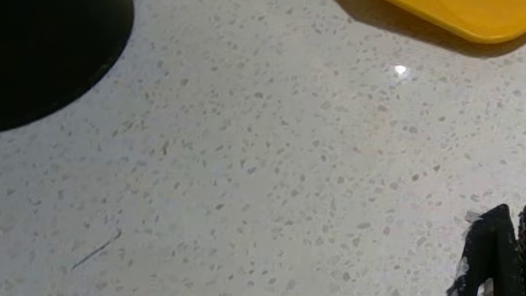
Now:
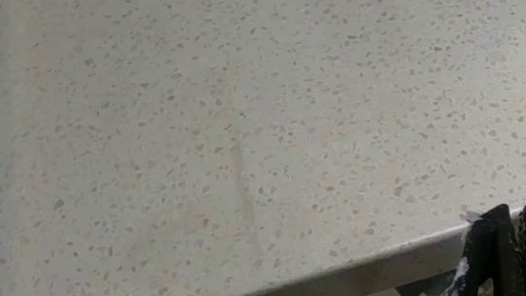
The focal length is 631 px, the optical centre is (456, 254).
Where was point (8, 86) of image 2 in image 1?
out of view
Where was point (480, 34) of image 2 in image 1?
out of view
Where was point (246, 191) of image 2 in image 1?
out of view
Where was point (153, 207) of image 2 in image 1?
out of view
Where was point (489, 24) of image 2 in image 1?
out of view
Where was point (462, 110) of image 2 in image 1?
out of view
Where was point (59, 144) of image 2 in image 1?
out of view
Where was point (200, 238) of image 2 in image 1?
out of view
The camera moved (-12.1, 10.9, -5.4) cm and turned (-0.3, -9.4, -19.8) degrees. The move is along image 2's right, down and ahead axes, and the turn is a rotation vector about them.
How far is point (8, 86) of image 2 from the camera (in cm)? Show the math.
Match in image 1: out of view, so can't triangulate
Estimated depth ≈ 31.9 cm
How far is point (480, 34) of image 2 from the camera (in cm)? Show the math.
Match in image 1: out of view, so can't triangulate
Estimated depth ≈ 33.2 cm
